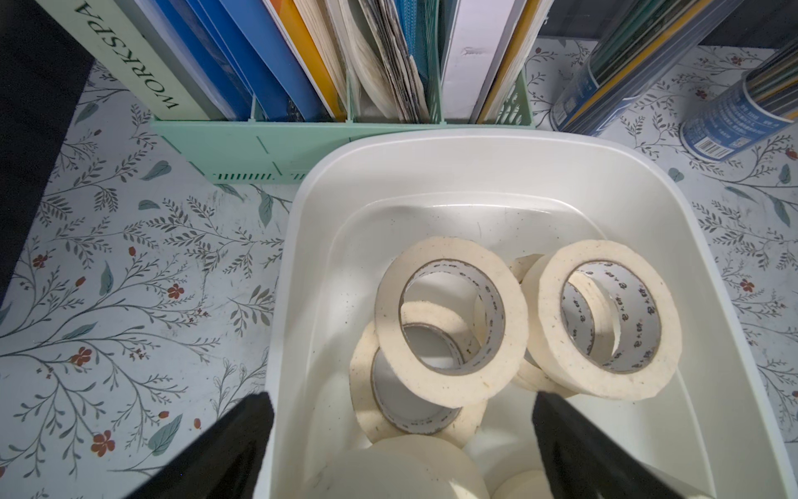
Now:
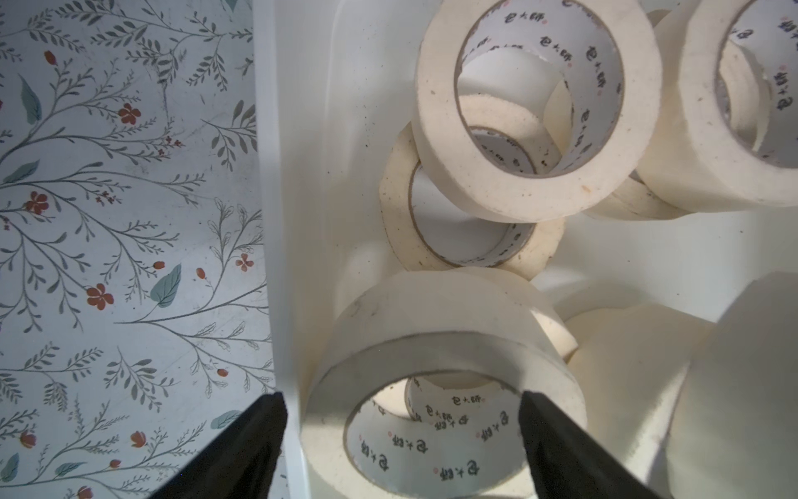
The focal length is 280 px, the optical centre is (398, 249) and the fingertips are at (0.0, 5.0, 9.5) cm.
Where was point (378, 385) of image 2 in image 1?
out of view
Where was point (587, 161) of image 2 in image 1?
[486, 364]
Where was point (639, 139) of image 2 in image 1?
[517, 351]
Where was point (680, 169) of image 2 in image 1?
[553, 367]
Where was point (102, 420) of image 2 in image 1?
out of view
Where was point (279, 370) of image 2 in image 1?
out of view
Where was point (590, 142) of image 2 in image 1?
[491, 347]
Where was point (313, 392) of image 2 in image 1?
out of view
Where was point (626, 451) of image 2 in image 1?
out of view
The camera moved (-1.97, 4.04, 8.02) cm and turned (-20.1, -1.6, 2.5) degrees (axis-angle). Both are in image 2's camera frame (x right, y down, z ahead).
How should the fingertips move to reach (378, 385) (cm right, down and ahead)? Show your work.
Same point in image 1: out of view, so can't triangulate
Depth ≈ 9.6 cm
Right of the camera ≈ -0.7 cm
Down from the camera ≈ 4.3 cm
From the fingertips = (right, down, depth) − fingertips = (-0.7, 4.3, 9.6) − (0.0, 5.0, 9.5) = (-0.7, -0.7, 0.1) cm
Between the fingers? yes
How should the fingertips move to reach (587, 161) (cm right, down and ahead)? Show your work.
Same point in image 1: (486, 364)
Lens distortion: small
With the camera's turn undone = (486, 364) rotated by (20.1, 1.6, -2.5) degrees = (491, 257)
Shift in x = 491 − 587 = -96 px
Pixels from centre = 491 − 398 = 93 px
Depth = (focal length × move right − pixels from centre × move ahead) ÷ shift = (280 × (-1.97) − 93 × 8.02) ÷ (-96) = (-551.6 − 745.86) ÷ (-96) = -1297.46 ÷ (-96) = 13.5 cm
Right of the camera ≈ 9.1 cm
Down from the camera ≈ -4.0 cm
From the fingertips = (right, down, depth) − fingertips = (9.1, -4.0, 13.5) − (0.0, 5.0, 9.5) = (9.1, -9.0, 4.0) cm
Between the fingers? no
